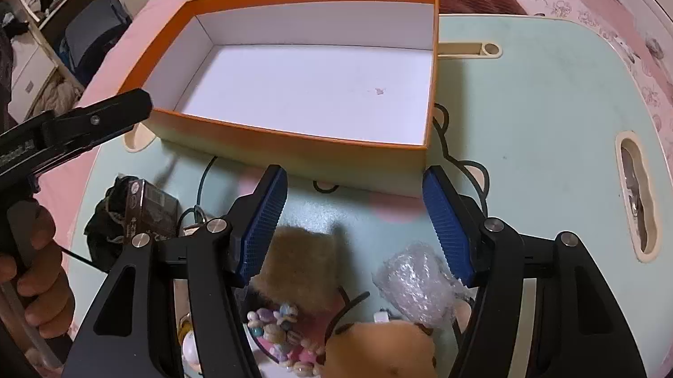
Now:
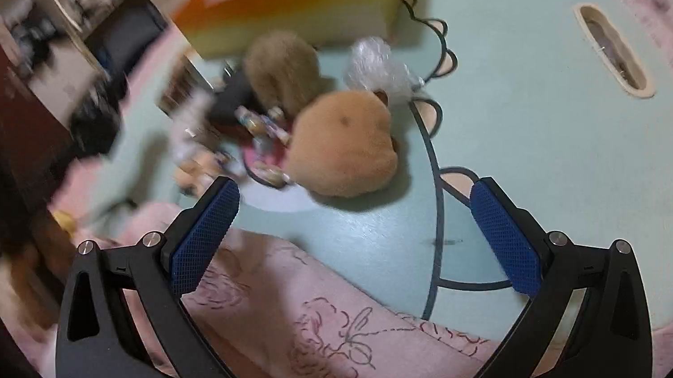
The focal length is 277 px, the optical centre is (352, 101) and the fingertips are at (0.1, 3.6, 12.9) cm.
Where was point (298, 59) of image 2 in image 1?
[320, 267]
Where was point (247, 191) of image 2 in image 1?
[268, 370]
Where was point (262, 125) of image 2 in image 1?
[279, 330]
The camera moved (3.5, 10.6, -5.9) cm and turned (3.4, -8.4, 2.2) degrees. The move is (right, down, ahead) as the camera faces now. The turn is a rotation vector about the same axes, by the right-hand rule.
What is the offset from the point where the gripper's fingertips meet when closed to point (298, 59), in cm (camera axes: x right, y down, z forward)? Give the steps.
Match in image 1: (320, 267)
Lens distortion: too large to triangulate
Estimated depth ≈ 15.9 cm
Right of the camera = (x - centre x) * depth / focal length = (298 - 352) * 15.9 / 277 = -3.1 cm
Down from the camera = (y - centre y) * depth / focal length = (59 - 101) * 15.9 / 277 = -2.4 cm
Offset = (right, down, depth) - fingertips = (-3.1, -2.4, 15.9) - (0.1, 3.6, 12.9) = (-3.2, -6.0, 3.0) cm
Between the fingers? no
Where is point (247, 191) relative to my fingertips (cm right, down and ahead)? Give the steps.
Match in image 1: (268, 370)
Lens distortion: too large to triangulate
Estimated depth ≈ 15.2 cm
Right of the camera ≈ -6.3 cm
Down from the camera ≈ 5.4 cm
Offset = (right, down, depth) - fingertips = (-6.3, 5.4, 15.2) - (0.1, 3.6, 12.9) = (-6.4, 1.8, 2.3) cm
Between the fingers? no
